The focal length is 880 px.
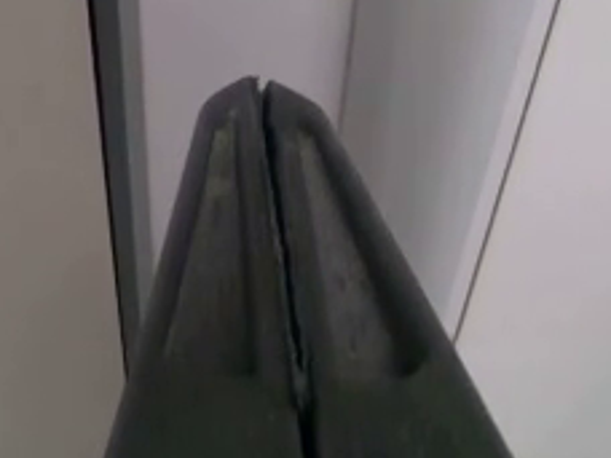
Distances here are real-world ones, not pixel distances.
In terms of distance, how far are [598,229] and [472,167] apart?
91 millimetres

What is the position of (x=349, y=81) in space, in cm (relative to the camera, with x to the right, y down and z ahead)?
(4.0, -14.0, 83.1)

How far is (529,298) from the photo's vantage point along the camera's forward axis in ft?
1.999

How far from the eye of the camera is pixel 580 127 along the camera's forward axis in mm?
502

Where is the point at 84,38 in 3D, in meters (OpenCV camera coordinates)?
(-0.112, -0.096, 0.427)

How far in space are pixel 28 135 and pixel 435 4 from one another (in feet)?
0.924

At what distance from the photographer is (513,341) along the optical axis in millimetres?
643

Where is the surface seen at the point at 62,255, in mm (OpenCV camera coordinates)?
(-149, 17, 526)

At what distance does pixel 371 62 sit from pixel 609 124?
0.954 ft

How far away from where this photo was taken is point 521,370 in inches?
26.30

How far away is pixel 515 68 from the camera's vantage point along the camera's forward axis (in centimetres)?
46.6

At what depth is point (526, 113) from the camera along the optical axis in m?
0.491

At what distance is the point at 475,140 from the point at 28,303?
0.295m

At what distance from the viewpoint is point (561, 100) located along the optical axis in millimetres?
487

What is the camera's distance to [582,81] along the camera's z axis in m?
0.479

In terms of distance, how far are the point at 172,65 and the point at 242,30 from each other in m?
0.075

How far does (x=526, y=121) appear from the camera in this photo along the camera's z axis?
0.496 m
